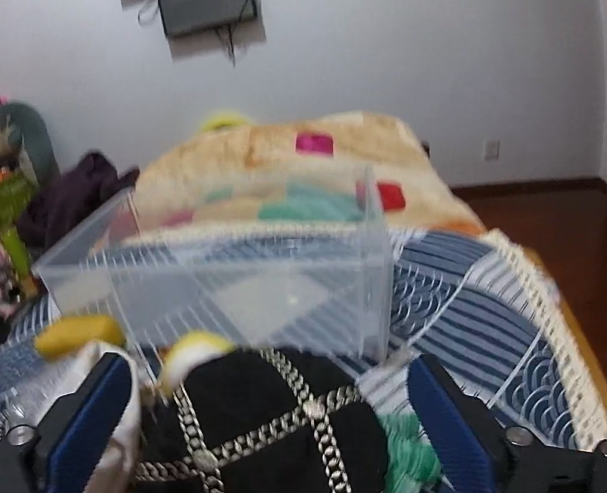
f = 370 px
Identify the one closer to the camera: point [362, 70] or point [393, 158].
Point [393, 158]
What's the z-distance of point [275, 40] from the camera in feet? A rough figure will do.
5 feet
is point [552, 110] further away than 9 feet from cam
No
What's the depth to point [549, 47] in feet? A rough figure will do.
4 feet
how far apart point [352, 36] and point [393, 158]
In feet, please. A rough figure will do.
3 feet
